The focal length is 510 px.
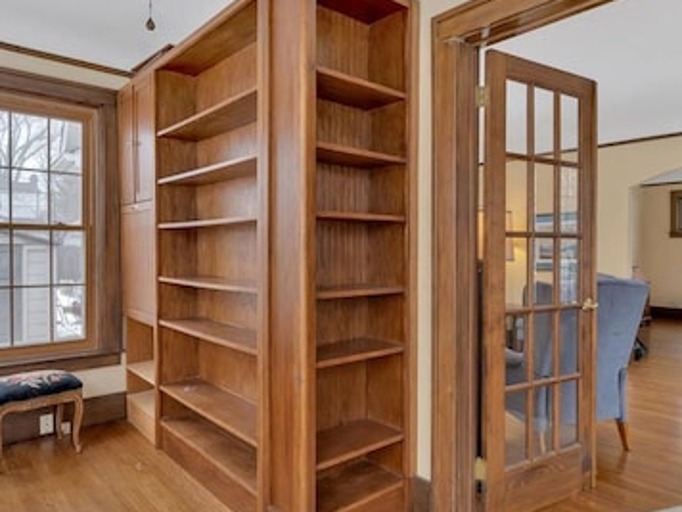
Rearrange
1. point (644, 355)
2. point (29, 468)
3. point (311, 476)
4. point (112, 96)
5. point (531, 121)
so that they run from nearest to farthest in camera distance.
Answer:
point (311, 476) → point (531, 121) → point (29, 468) → point (112, 96) → point (644, 355)

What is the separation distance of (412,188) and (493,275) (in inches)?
21.8

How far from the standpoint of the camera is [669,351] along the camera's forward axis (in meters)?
6.41

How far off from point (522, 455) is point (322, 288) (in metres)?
1.32

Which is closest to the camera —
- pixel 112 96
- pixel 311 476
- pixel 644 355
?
pixel 311 476

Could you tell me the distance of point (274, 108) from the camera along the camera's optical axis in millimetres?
2188

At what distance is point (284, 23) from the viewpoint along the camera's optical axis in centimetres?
212

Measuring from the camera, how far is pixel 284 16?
2123mm

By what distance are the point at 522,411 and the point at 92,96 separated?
11.7 feet

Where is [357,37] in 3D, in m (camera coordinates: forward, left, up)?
(2.55, -0.08, 1.12)

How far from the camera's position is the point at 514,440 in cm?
263

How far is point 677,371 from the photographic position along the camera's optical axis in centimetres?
545

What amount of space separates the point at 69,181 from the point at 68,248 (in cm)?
50

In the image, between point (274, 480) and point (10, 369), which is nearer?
point (274, 480)

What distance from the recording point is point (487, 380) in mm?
2407

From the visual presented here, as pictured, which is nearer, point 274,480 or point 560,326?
point 274,480

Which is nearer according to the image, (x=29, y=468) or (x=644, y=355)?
(x=29, y=468)

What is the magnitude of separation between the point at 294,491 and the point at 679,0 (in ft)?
10.9

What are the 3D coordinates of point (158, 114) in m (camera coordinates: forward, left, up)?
(3.17, 1.15, 0.90)

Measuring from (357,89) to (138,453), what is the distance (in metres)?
2.62

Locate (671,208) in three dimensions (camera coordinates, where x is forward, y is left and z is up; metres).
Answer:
(9.13, -5.89, 0.88)

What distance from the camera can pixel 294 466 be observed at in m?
2.14

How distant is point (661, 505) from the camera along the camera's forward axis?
2686 millimetres
